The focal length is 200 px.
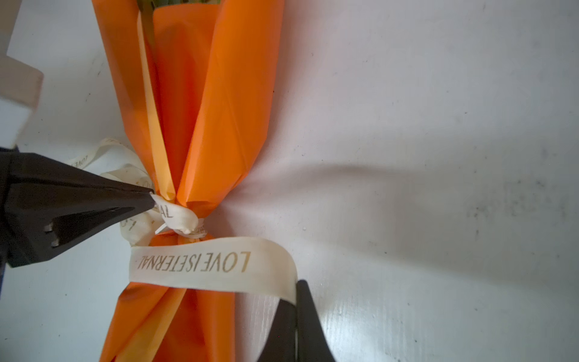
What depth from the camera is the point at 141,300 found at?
0.134 meters

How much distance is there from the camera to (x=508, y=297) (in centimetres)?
13.5

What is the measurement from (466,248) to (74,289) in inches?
16.60

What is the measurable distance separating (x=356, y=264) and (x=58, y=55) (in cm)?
55.4

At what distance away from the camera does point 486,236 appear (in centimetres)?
14.3

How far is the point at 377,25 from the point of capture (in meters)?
0.187

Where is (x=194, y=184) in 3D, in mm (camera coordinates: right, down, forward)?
(-75, 6, 151)

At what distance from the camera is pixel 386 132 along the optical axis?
0.172 m

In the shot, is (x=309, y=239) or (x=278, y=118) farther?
(x=278, y=118)

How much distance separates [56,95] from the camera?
0.330 metres

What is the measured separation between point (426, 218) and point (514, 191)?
0.060 metres

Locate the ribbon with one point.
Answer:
(200, 266)

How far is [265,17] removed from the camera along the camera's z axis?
0.153m

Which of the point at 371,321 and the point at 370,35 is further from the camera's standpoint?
the point at 370,35

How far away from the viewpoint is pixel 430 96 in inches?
6.53

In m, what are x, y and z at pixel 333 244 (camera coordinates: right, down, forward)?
(0.032, 0.054, 0.171)

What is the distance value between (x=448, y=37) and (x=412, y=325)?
21.7cm
